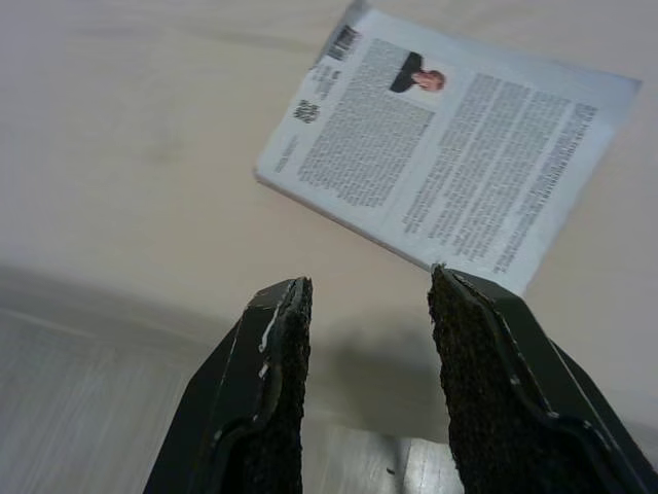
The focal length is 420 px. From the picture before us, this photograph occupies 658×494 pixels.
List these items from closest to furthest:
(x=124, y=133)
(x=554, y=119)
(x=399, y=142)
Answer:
(x=554, y=119)
(x=399, y=142)
(x=124, y=133)

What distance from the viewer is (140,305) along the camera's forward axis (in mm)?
306

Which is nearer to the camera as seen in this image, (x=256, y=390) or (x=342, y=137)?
(x=256, y=390)

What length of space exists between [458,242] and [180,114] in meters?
0.244

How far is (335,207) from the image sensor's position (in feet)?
0.927

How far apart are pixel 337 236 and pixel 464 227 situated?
80 millimetres

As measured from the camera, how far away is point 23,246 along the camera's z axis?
32.5cm

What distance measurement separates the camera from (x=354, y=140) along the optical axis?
0.291 m

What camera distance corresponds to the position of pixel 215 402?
6.3cm

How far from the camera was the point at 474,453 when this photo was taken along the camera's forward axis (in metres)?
0.077

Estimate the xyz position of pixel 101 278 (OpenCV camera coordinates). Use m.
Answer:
(-0.168, 0.021, 0.306)

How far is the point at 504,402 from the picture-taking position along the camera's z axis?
2.64 inches

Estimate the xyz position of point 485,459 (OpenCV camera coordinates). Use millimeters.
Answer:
(27, 36, 73)

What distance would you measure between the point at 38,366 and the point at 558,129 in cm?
92.9

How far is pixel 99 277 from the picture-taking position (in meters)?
0.306

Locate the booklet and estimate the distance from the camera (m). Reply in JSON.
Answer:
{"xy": [452, 171], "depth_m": 0.262}

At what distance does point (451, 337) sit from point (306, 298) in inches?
1.34

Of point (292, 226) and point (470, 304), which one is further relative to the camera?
point (292, 226)
